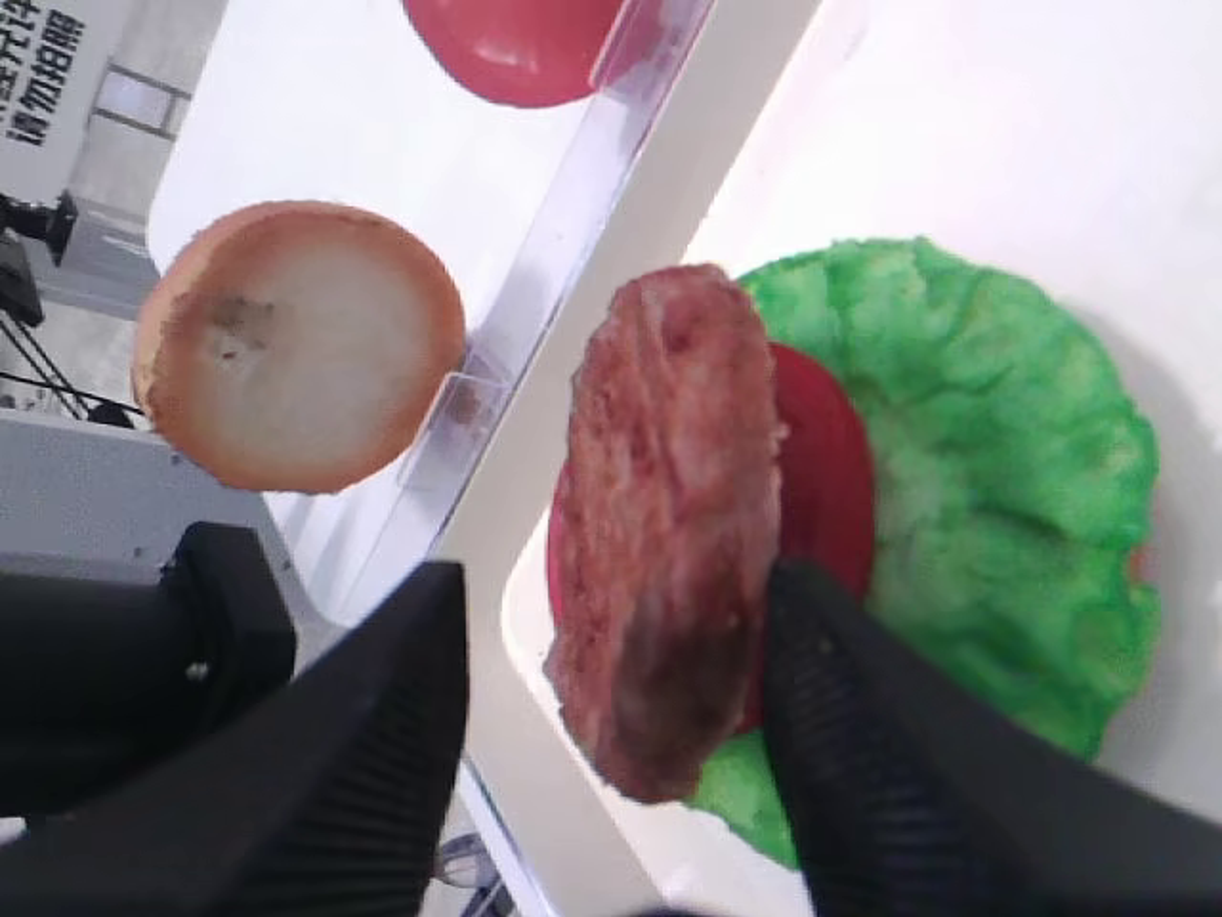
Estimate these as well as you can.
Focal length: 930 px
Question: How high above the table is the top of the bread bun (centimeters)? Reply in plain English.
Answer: It reaches 9.9 cm.

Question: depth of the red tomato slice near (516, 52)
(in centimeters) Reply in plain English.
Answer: About 25.5 cm from the camera.

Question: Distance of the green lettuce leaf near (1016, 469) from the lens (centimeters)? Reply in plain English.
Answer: It's roughly 15.8 cm from the lens.

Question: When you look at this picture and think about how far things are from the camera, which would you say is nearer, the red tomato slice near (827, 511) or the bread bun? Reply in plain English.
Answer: The red tomato slice is nearer.

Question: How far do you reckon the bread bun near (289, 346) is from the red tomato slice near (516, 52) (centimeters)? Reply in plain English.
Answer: 10.6 cm

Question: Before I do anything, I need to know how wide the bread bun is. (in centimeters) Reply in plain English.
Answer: About 8.9 cm across.

